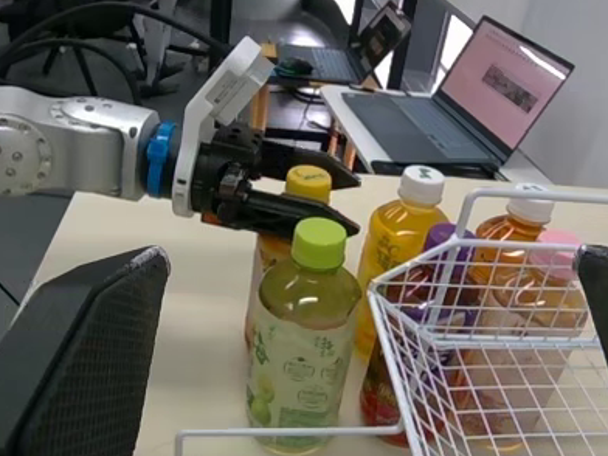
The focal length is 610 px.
Prompt: If a bug swapped left and right in a detector, which object would it wrongly call the right one, the yellow bottle near (400, 222) or the yellow cap near (307, 182)?
Response: the yellow cap

Prompt: After a quarter turn clockwise of the image, which of the green-capped bottle near (307, 295) or the yellow bottle near (400, 222) lies closer to the right edge?
Response: the yellow bottle

Prompt: Turn the picture a quarter turn counterclockwise: would the yellow bottle near (400, 222) be below or above the green-capped bottle near (307, 295)?
Response: above

Prompt: Rotating the picture 90 degrees counterclockwise, which would sit farther left, the yellow cap near (307, 182) or the green-capped bottle near (307, 295)?
Response: the yellow cap

